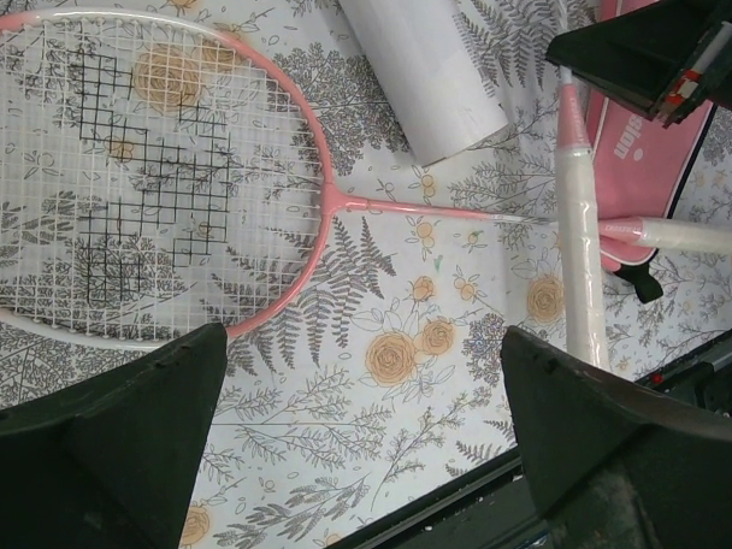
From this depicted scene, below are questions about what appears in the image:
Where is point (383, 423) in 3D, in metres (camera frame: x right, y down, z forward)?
(0.013, 0.110, 0.348)

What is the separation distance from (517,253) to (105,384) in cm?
34.1

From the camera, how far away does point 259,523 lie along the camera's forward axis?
1.044ft

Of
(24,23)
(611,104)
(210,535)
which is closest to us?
(24,23)

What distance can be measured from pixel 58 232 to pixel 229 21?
16.8 cm

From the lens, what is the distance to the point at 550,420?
10.8 centimetres

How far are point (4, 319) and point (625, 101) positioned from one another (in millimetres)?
407

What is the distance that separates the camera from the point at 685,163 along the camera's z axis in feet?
1.402

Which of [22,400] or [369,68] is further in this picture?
[369,68]

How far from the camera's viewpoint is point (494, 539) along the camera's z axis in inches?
15.16

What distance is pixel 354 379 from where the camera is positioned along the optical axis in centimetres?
33.8

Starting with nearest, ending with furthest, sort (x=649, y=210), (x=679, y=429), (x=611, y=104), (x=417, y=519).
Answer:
(x=679, y=429) < (x=417, y=519) < (x=611, y=104) < (x=649, y=210)

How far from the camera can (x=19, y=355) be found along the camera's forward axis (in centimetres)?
26.7

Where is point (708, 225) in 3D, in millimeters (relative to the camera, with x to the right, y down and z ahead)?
(305, -43, 413)

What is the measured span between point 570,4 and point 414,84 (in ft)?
0.666

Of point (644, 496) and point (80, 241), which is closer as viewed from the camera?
point (644, 496)

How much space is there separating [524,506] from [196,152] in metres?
0.378

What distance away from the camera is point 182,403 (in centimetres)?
11.4

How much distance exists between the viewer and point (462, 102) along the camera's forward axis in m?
0.290

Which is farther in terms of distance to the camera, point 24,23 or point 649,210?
point 649,210

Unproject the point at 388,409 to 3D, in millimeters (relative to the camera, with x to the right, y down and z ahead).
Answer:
(16, 101, 348)

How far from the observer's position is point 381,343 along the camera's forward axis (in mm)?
344

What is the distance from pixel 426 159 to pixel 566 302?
0.142m
